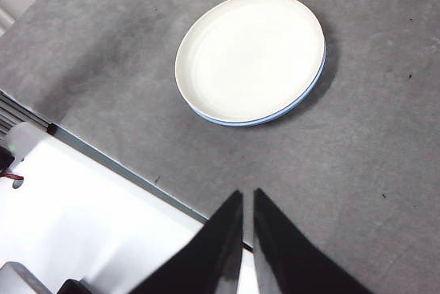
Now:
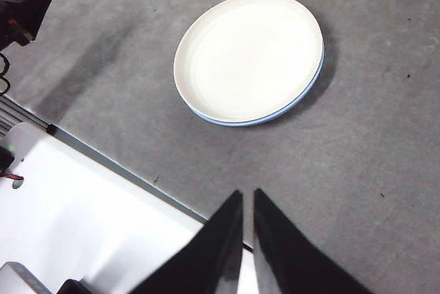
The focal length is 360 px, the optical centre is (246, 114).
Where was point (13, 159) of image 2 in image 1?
[13, 158]
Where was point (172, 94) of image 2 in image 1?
[173, 93]
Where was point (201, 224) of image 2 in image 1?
[201, 224]
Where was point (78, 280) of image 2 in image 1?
[78, 280]
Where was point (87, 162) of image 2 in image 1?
[88, 161]
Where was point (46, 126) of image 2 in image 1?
[47, 126]
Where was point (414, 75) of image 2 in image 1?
[416, 76]
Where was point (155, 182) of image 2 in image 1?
[156, 182]
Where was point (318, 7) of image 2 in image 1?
[319, 7]
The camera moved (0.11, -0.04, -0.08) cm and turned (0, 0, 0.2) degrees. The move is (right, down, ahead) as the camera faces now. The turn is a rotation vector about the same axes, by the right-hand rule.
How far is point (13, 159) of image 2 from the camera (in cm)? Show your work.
In image 1: (13, 158)
Lens distortion: small
With the camera's turn undone = (13, 158) rotated by (0, 0, -0.2) degrees = (13, 159)
Shift in x = 13 - 13 = 0 px, too small to triangulate
Depth ≈ 54.5 cm
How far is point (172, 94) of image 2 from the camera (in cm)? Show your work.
In image 1: (173, 93)
Lens distortion: small
With the camera's turn undone = (173, 93) rotated by (0, 0, -0.2) degrees = (173, 93)
Shift in x = 173 - 172 = 1 px, too small to triangulate
Depth ≈ 52.5 cm
